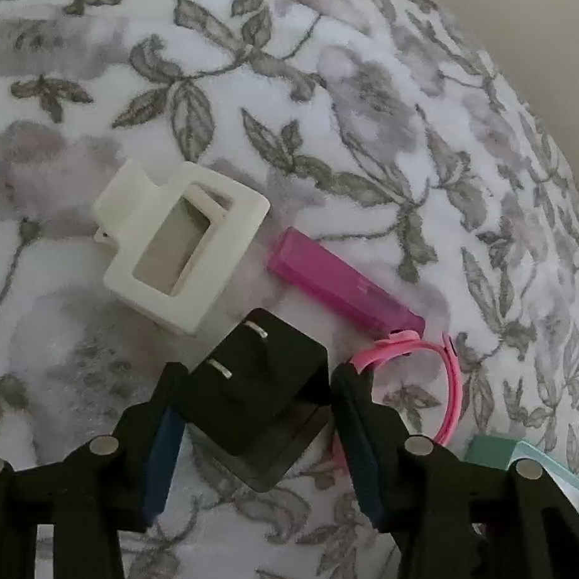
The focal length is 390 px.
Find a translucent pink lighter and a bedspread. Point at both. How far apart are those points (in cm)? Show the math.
Translucent pink lighter: pixel (302, 261), depth ≈ 15.3 cm
Bedspread: pixel (1, 22), depth ≈ 12.5 cm
Gap in the image plane ≈ 18.1 cm
Depth gap = 15.3 - 12.5 = 2.8 cm
Distance = √(gap in the image plane² + depth gap²) = √(18.1² + 2.8²) = 18.3 cm
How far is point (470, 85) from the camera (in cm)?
24.5
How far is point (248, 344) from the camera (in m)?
0.104
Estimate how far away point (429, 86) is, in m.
0.220
